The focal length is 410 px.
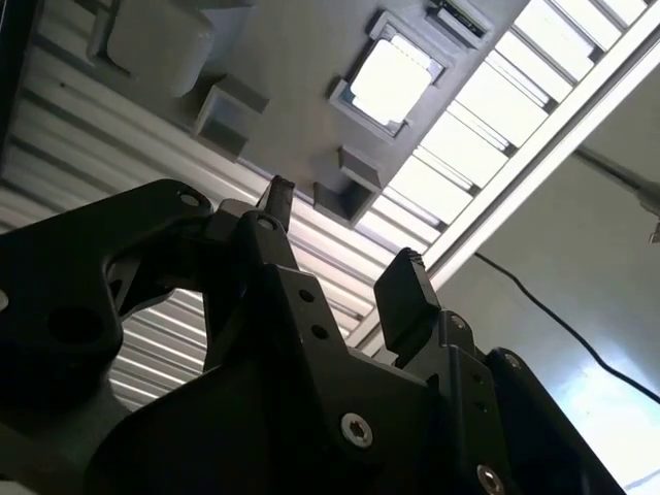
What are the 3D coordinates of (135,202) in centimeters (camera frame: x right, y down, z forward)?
(-4.5, -1.0, 9.4)

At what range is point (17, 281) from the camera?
0.202 feet

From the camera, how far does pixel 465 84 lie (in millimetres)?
278

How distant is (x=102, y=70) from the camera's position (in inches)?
10.88

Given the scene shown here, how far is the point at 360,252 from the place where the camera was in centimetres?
35.8

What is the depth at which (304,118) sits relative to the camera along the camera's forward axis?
28.9 centimetres

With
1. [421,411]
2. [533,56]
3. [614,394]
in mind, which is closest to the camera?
[421,411]

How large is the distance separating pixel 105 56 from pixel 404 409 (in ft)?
0.847

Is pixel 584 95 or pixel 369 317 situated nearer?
pixel 584 95

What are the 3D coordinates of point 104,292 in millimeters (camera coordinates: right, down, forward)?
(-38, 8, 68)

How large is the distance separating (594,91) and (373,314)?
251 millimetres

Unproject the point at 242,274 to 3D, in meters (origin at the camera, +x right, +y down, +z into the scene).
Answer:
(-0.020, 0.007, 0.095)

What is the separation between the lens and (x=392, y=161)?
1.006 feet

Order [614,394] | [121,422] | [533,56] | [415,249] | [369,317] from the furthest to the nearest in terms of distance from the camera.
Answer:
[614,394] > [369,317] > [415,249] > [533,56] > [121,422]

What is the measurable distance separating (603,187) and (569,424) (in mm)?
907

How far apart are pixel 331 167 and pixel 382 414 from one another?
25.5cm

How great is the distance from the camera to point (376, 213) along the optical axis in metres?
0.339

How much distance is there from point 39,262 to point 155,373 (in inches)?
16.43

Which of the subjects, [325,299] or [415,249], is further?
[415,249]

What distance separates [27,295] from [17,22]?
0.908ft

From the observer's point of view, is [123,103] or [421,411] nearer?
[421,411]

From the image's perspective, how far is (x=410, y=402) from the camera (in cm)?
8.0

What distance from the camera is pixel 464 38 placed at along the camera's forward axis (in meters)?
0.245
